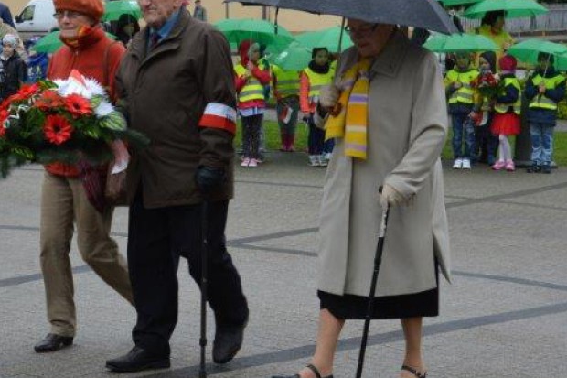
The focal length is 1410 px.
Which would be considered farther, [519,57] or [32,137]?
[519,57]

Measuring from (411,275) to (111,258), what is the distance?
1.73 m

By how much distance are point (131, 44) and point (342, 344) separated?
79.2 inches

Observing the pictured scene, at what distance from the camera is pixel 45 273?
24.0 ft

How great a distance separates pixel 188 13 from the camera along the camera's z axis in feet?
23.0

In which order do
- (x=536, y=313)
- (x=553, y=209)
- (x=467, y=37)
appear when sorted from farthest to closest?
(x=467, y=37)
(x=553, y=209)
(x=536, y=313)

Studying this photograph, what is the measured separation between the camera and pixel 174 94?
266 inches

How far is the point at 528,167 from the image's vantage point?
16588 millimetres

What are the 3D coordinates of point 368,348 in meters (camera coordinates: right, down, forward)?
(0.45, 0.85, 7.55)

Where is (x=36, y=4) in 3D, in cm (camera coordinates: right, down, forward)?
(-741, -553, 4205)

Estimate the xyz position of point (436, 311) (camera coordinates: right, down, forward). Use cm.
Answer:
(71, 57, 654)

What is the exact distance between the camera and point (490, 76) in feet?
54.6

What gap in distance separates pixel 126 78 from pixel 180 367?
4.85 feet

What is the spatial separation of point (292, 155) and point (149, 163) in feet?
36.9

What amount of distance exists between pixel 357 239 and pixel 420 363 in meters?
0.72

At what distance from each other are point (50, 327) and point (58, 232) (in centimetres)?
66

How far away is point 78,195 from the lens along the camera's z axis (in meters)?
7.15

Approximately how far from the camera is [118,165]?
6793mm

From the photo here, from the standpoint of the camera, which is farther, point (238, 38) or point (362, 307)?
point (238, 38)

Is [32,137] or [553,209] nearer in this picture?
[32,137]

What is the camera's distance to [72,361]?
7.17 meters

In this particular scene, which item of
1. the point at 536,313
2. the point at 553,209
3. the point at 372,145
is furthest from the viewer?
the point at 553,209

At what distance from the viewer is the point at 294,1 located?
606cm
